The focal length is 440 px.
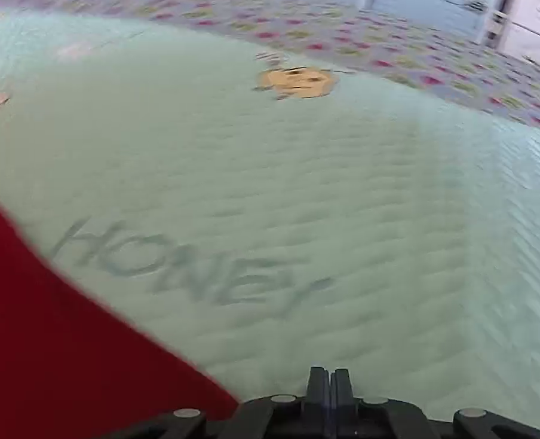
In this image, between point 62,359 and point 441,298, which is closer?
point 62,359

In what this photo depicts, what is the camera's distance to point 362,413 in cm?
9.6

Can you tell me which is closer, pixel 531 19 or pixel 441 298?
pixel 441 298

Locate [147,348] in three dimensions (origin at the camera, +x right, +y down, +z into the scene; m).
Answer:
(-0.045, 0.045, 0.151)

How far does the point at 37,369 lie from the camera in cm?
13.5

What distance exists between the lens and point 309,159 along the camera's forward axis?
0.940 feet

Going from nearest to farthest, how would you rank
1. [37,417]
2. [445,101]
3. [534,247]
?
1. [37,417]
2. [534,247]
3. [445,101]

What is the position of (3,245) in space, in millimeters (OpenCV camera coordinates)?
(-126, 8, 181)

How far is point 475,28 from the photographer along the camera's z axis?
1.705 meters

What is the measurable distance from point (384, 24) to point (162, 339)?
91.3 cm

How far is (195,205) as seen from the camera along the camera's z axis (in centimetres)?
22.7

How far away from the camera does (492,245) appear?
238 mm

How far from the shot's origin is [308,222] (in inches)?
9.02

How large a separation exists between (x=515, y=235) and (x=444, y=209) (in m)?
0.050

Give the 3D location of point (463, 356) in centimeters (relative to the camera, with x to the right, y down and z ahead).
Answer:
(8.0, 5.6, 16.6)

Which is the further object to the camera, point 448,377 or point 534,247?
point 534,247

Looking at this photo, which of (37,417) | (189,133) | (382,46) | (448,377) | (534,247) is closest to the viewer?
(37,417)

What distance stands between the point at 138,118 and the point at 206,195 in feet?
0.364

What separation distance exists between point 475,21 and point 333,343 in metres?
1.987

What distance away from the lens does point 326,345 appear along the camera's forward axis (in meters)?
0.164

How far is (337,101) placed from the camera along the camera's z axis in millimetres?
389

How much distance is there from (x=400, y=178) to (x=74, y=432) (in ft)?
0.797

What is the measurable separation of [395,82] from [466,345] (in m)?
0.379
